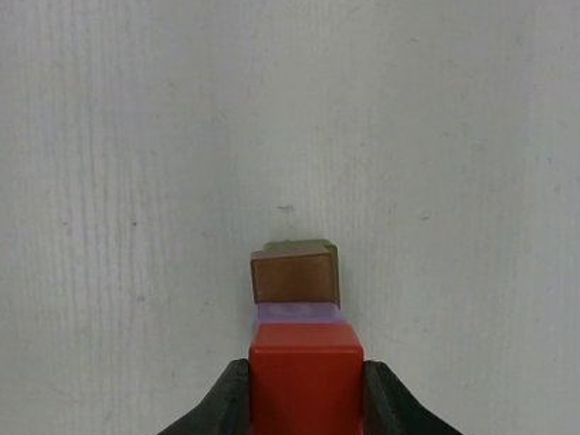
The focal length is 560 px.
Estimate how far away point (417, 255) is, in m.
0.264
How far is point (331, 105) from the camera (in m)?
0.247
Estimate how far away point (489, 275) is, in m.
0.270
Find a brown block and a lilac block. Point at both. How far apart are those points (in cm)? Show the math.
Brown block: at (292, 271), depth ≈ 20.3 cm
Lilac block: at (311, 312), depth ≈ 18.5 cm
Offset across the image ≈ 1.6 cm
Depth offset = 20.3 − 18.5 = 1.8 cm
Distance = √(offset across the image² + depth offset²) = √(1.6² + 1.8²) = 2.4 cm
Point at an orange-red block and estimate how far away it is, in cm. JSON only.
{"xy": [304, 366], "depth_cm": 14.2}
